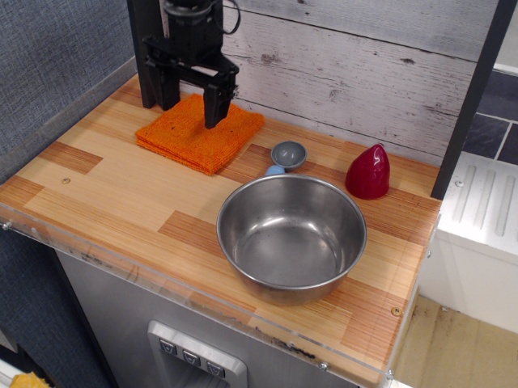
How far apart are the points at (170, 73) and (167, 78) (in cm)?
1.1
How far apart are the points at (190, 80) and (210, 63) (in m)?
0.034
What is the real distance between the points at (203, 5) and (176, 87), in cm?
10.4
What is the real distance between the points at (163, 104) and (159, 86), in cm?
2.2
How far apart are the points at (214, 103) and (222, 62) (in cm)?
3.7
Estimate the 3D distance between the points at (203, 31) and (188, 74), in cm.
4.5
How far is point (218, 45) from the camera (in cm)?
45.4
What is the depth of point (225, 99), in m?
0.470
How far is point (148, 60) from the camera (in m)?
0.460
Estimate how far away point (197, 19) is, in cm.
40.3
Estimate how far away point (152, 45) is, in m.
0.452
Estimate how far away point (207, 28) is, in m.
0.428
